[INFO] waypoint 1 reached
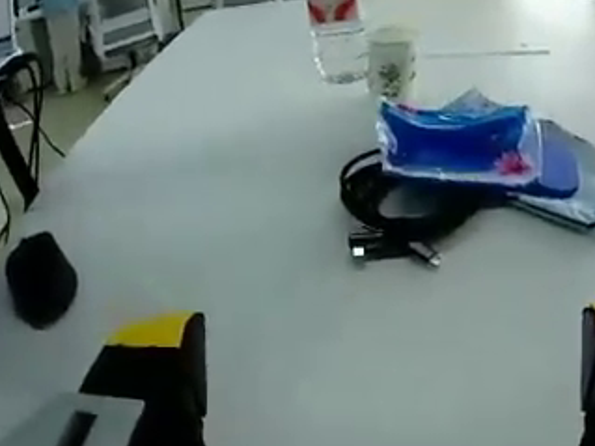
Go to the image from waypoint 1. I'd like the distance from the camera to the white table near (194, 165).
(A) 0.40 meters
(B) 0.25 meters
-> A
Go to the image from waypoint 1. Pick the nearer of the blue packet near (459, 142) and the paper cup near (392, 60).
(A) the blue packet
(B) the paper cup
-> A
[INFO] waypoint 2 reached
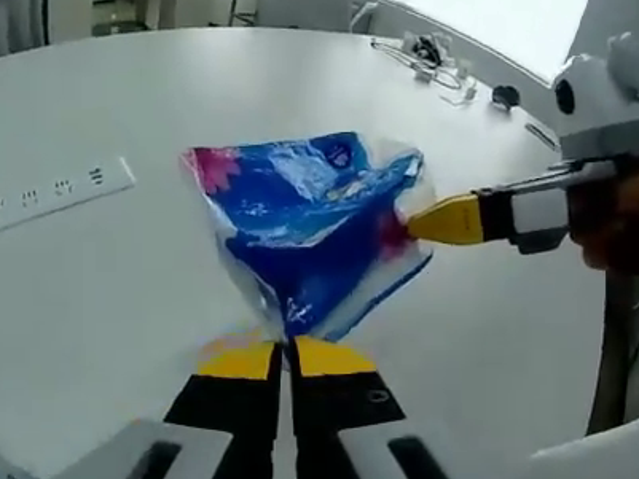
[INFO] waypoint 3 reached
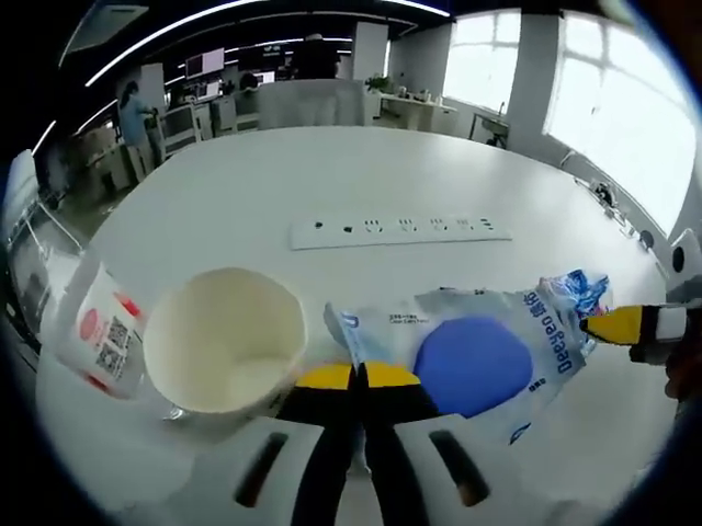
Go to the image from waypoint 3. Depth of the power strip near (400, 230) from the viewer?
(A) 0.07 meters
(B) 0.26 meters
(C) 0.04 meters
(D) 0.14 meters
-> B
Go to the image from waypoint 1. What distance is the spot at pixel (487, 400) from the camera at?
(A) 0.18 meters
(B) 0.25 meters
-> A
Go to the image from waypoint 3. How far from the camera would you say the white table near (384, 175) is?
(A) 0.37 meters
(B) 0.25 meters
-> A
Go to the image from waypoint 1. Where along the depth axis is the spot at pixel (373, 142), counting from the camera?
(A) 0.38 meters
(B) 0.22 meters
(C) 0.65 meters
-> A
